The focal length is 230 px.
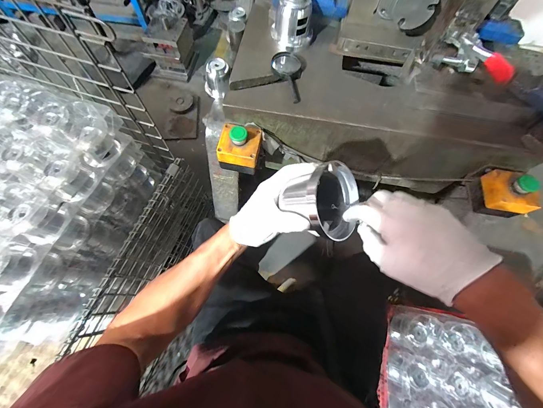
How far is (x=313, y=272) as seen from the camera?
1.146 metres

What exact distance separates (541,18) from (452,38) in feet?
7.511

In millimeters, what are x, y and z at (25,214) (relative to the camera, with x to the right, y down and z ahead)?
(-510, 22, 478)

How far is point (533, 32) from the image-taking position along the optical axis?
5.559 ft

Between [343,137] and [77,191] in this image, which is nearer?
[343,137]

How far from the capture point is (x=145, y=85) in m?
1.494

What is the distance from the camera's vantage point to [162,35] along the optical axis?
1335mm

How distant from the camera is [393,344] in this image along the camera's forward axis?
2.365ft

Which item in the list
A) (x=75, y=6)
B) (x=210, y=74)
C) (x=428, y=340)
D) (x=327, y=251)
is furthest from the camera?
(x=327, y=251)

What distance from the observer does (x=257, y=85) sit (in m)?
0.481

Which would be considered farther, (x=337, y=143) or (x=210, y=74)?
(x=210, y=74)

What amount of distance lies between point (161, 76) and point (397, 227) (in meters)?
1.744

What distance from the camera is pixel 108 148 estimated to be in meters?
0.565

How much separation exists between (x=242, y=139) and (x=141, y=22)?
1717mm

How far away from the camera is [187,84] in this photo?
56.45 inches

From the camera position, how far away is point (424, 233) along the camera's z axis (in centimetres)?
21.1

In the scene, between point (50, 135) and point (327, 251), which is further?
point (327, 251)

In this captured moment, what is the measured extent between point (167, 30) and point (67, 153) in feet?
3.910

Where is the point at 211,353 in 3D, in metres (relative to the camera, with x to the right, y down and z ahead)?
(-0.102, 0.255, 0.394)

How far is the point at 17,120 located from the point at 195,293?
25.65 inches

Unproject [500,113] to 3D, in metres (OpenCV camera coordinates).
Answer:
(0.397, -0.157, 0.399)

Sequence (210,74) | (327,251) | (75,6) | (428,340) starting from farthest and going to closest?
(327,251)
(428,340)
(210,74)
(75,6)

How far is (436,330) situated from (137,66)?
1970mm
